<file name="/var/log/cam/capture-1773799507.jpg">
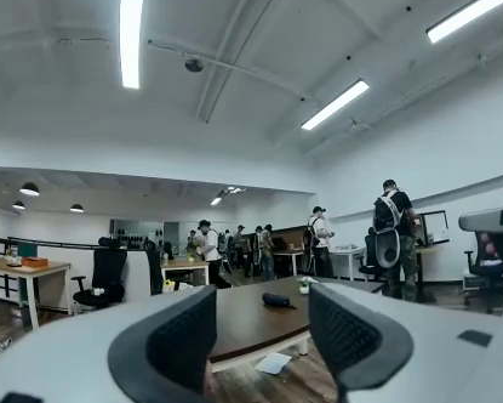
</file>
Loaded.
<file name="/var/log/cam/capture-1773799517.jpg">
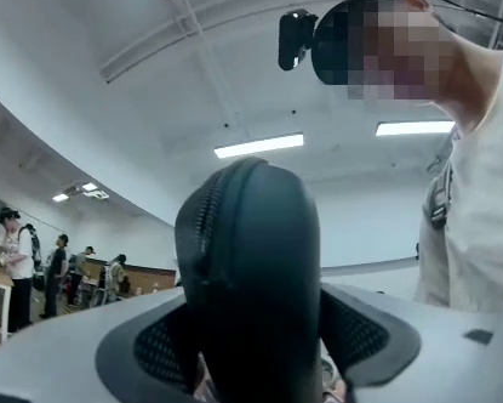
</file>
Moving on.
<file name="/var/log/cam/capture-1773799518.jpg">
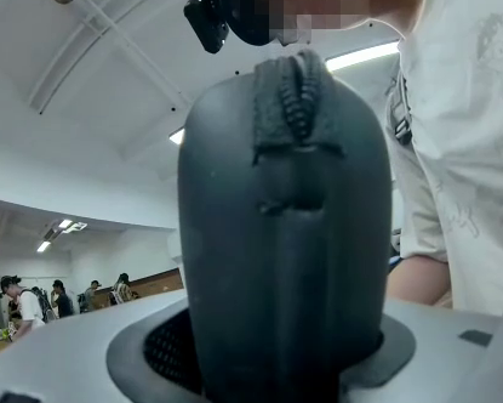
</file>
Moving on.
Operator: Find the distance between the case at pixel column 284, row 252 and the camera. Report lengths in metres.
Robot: 0.05 m
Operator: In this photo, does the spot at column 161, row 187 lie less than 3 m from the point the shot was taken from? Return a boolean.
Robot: false
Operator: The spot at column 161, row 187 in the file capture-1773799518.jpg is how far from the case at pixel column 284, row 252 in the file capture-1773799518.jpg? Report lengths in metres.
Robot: 3.95 m
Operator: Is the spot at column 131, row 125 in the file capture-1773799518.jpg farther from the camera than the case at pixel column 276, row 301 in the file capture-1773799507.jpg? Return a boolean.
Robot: true
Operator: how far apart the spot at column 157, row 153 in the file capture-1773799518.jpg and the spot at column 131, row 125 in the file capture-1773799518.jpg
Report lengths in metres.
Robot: 0.74 m
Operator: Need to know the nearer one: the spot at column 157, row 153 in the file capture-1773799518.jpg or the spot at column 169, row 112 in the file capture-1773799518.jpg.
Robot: the spot at column 169, row 112 in the file capture-1773799518.jpg
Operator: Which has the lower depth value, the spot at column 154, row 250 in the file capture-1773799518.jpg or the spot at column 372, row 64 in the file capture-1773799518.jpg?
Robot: the spot at column 372, row 64 in the file capture-1773799518.jpg
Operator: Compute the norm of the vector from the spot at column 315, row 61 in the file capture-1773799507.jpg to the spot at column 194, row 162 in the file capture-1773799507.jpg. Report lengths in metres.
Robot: 2.55 m
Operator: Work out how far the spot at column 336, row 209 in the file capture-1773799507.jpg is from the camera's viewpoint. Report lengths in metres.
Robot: 3.92 m
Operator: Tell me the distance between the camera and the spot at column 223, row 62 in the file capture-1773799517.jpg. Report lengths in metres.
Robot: 1.91 m
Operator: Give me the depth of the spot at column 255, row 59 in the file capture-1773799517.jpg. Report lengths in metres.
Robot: 1.85 m
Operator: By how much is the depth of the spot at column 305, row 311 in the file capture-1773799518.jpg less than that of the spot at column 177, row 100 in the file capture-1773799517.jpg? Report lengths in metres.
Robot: 2.34 m
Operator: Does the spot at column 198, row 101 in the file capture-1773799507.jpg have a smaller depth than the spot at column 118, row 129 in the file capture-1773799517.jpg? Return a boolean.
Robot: false
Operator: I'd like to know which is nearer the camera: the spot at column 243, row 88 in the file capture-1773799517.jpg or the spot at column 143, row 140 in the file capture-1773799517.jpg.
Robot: the spot at column 243, row 88 in the file capture-1773799517.jpg
